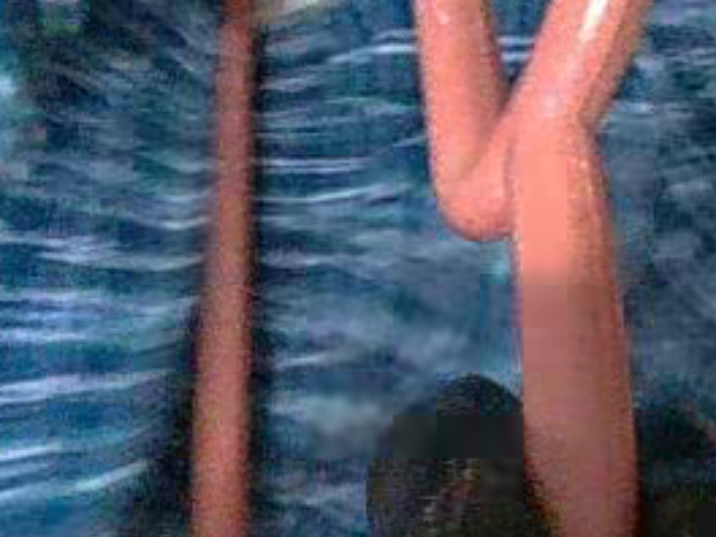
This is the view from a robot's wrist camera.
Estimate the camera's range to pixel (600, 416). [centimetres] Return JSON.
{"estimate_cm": 7}
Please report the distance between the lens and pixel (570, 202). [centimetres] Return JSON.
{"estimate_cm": 8}
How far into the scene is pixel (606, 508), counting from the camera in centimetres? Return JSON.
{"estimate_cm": 7}
